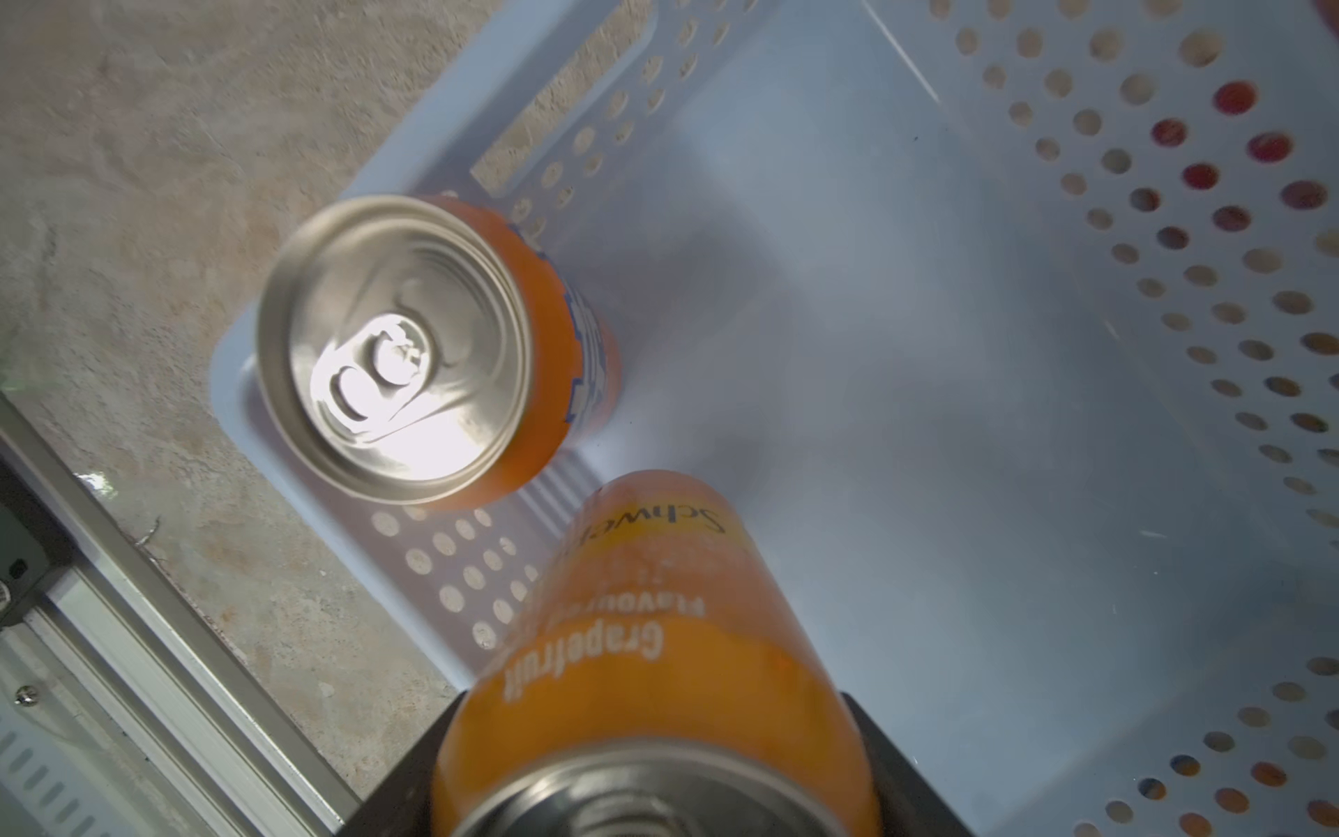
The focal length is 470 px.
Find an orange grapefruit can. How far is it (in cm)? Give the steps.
Pixel: (439, 361)
Opposite edges: (294, 449), (539, 255)
Size in the image = sqrt((539 - 294)^2 + (449 - 255)^2) = 313 px
Real size ≈ 6.2 cm
Depth = focal length * real size / size in the image = 470 * 6.2 / 313 = 9.3 cm
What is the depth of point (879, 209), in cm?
18.6
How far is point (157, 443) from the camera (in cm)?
22.2
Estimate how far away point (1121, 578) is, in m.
0.196
